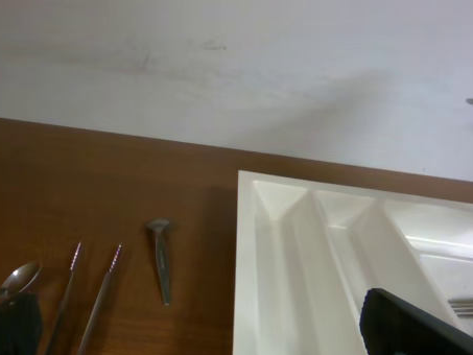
The fork at <470, 307> lies to the gripper's right.
Right now, the spoon at <20, 278> is 0.271 m from the gripper tips.
Depth-wise, along the approach, the fork at <470, 307> lies in front of the fingers by 0.176 m.
